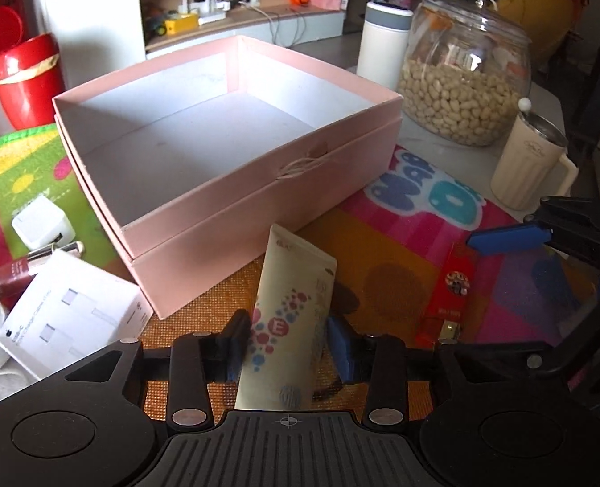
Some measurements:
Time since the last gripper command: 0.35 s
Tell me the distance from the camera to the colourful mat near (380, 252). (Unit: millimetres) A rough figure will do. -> It's about 195 mm away.
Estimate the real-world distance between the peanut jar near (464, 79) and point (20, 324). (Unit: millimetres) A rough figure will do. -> I'd say 585 mm.
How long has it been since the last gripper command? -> It has been 0.35 s since the last gripper command.
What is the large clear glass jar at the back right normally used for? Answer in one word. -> Storage
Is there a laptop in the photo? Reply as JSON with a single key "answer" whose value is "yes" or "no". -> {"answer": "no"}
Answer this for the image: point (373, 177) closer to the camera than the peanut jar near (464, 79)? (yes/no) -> yes
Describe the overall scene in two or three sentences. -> A black gripper reaches over a cluttered table with a colorful, patterned covering, and a pale tube with a dotted design is between its jaws. Behind the tube is an open, empty pink box, with small white items to the left and a clear jar, a white bottle and a cream-colored mug to the right. A red container and part of a shelf with assorted items are visible in the background.
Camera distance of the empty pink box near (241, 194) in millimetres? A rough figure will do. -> About 149 mm.
